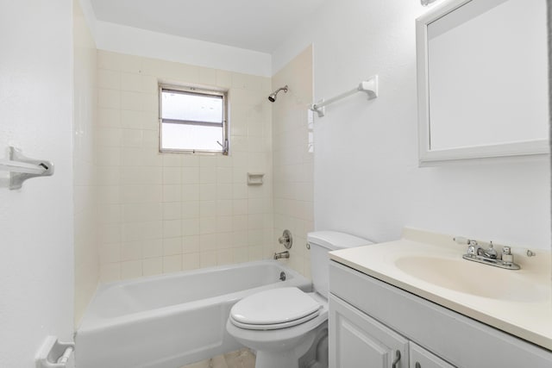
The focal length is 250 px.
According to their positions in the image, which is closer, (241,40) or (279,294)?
(279,294)

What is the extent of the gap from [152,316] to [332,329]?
106 centimetres

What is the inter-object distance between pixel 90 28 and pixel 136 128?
707mm

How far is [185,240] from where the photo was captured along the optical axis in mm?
2191

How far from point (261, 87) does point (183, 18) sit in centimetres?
86

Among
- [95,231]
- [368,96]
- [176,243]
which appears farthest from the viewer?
[176,243]

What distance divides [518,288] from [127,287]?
2.26 metres

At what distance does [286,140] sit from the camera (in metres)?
2.24

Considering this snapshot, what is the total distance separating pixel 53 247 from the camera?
1009mm

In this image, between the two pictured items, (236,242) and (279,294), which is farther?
(236,242)

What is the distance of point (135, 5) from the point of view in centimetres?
177

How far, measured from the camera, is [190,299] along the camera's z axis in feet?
6.90

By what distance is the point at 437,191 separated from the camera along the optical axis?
1063mm

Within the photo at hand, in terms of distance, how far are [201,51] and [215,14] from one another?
0.44 m

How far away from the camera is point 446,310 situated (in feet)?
2.04

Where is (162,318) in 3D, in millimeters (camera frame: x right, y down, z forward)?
(-666, 790, 1467)

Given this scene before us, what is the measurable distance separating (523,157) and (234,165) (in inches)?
78.2

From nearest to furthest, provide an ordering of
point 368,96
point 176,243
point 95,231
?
1. point 368,96
2. point 95,231
3. point 176,243

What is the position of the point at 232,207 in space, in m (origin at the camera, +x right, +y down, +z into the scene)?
(-0.41, 0.22, 2.37)

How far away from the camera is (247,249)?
2.43m

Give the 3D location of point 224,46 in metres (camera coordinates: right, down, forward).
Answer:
(-0.48, -1.29, 2.33)

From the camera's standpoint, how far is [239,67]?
240 cm
